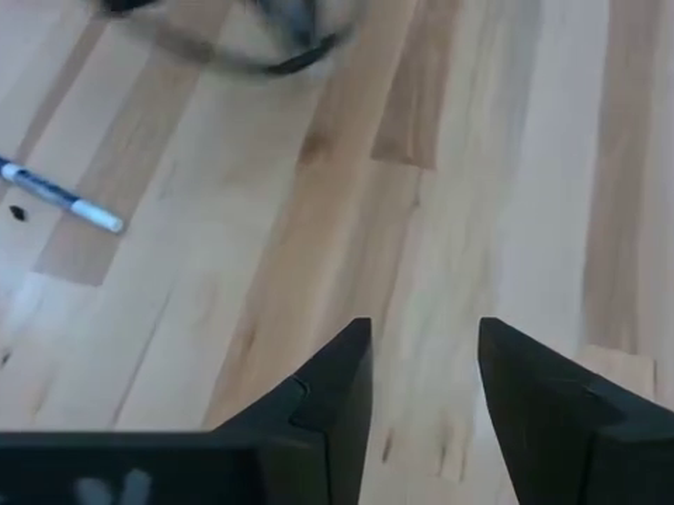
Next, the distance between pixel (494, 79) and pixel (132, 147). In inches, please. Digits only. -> 9
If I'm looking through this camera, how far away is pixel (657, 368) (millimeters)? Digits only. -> 209
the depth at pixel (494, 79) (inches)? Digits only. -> 11
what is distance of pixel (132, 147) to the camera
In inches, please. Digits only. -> 12
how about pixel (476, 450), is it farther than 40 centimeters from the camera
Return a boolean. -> False
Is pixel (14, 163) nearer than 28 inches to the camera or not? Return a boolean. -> True
